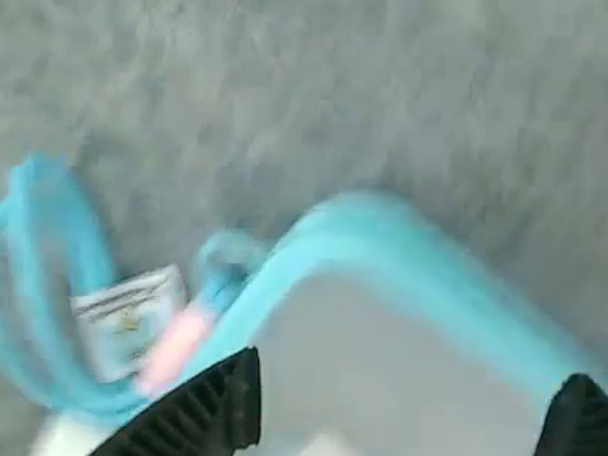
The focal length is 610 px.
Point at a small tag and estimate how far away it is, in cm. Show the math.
Pixel: (122, 318)
Edges: (83, 343), (179, 310)
Span in pixels = sqrt((179 - 83)^2 + (343 - 310)^2) = 102 px
Physical span ≈ 3.1 cm
Distance from the camera = focal length * physical span / span in pixels = 610 * 3.1 / 102 = 18.5 cm
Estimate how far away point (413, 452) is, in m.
0.212
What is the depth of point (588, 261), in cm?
18.5
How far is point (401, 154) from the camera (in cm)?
17.1
